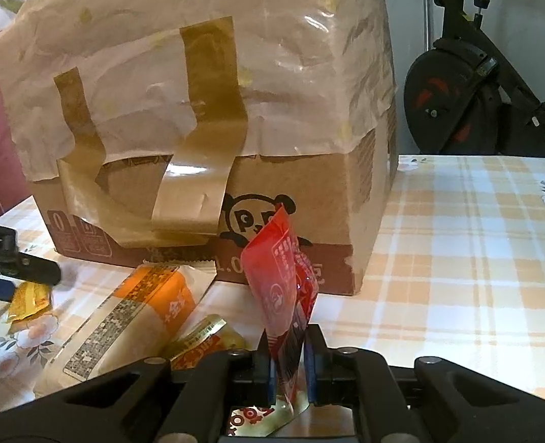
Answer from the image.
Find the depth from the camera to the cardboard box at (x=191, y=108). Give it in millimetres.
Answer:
181
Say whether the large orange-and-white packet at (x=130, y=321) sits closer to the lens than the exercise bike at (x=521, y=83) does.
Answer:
Yes
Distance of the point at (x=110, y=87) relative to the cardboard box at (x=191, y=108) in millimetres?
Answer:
58
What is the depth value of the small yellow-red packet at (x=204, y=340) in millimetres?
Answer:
196
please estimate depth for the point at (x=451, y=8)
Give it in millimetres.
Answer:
989
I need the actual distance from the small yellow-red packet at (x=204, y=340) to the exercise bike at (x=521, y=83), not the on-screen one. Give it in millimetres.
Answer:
1114
